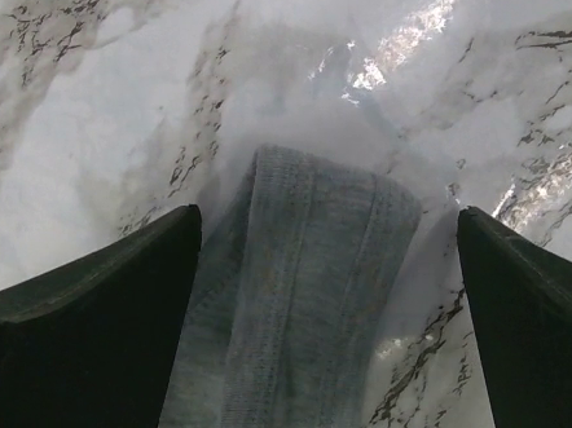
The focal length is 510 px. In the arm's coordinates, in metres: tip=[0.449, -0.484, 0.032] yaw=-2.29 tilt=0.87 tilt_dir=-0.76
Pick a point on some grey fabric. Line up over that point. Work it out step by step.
Grey fabric: pixel (300, 261)
Going straight down, the gripper lands at: (327, 218)
Offset right in the image ~ -0.009 m
Offset up in the image ~ -0.013 m
Image right, in the arm's axes = (cos(yaw), sin(yaw)) = (cos(-2.29), sin(-2.29)) = (-0.659, -0.752)
Image up, in the arm's axes = (-sin(yaw), cos(yaw)) = (0.752, -0.659)
Move = offset right * image right + offset up * image up = -0.009 * (-0.659, -0.752) + (-0.013) * (0.752, -0.659) = (-0.004, 0.015) m
Target = tip + move = (0.449, -0.484) + (-0.004, 0.015) = (0.445, -0.469) m
Distance to move = sqrt((-0.004)**2 + 0.015**2) = 0.016 m
Lined up already (within 0.02 m)? 0.016 < 0.02, so yes
